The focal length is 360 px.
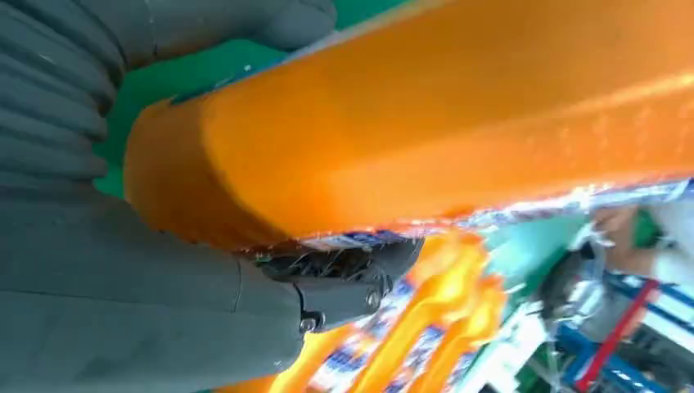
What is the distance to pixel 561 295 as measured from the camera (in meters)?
0.709

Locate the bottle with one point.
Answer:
(426, 115)
